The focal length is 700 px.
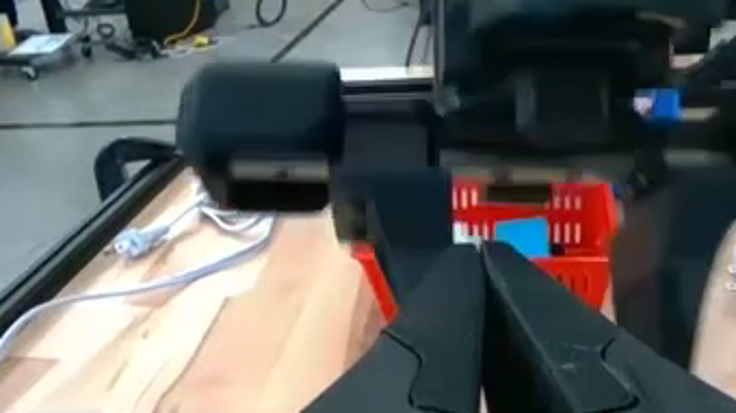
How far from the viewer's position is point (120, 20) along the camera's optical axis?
4539 mm

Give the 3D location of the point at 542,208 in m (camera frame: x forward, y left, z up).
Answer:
(0.470, -0.118, -0.001)

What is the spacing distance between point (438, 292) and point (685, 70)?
0.67m

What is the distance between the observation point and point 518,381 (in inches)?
3.17

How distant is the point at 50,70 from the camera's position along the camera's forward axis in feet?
13.72

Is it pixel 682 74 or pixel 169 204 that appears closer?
pixel 169 204

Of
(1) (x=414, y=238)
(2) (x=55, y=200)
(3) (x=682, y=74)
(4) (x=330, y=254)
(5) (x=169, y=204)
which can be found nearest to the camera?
(1) (x=414, y=238)

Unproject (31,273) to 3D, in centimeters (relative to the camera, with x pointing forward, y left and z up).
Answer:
(50.6, 23.2, -4.5)

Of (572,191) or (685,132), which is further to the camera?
(572,191)

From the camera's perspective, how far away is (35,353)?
450 millimetres

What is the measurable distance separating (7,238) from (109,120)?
103.0cm

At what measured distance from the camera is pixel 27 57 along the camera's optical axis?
400.9cm

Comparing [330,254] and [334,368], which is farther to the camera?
[330,254]

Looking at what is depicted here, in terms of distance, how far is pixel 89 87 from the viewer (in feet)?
12.47

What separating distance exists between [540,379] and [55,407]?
39.3 centimetres

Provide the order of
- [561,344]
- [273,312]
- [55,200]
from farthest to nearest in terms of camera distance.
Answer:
[55,200]
[273,312]
[561,344]

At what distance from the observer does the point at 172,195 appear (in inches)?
24.52

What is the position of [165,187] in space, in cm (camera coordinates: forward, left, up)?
(64.2, 18.0, 1.9)

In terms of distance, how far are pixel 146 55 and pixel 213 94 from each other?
4369mm

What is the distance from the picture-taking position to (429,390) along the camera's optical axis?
0.207 ft

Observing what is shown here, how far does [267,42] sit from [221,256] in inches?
141.25

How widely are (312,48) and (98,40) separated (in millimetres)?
1544

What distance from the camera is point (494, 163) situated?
187 mm
